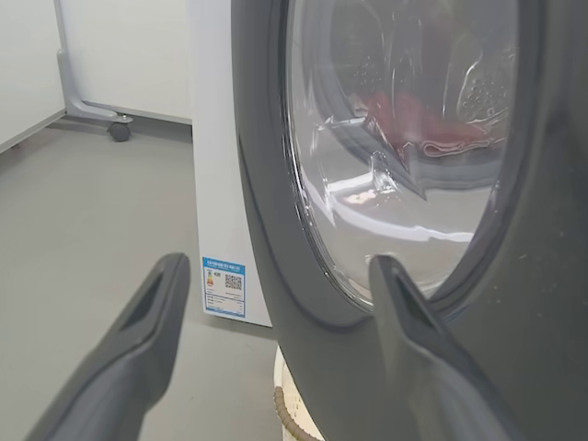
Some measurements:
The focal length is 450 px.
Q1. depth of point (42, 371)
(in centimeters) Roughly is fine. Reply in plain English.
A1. Point (42, 371) lies at roughly 61 cm from the camera.

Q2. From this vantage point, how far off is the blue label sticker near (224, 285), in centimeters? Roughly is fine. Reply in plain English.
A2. The distance from the camera to the blue label sticker near (224, 285) is 65 cm.

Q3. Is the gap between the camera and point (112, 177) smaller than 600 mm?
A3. nope

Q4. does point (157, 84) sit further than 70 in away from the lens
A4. nope

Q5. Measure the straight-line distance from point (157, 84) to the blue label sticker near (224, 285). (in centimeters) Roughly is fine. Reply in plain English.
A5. Taking depth into account, point (157, 84) and the blue label sticker near (224, 285) are 73 cm apart.

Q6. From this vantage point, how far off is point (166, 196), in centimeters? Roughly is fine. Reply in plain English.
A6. Looking through the camera, point (166, 196) is about 103 cm away.

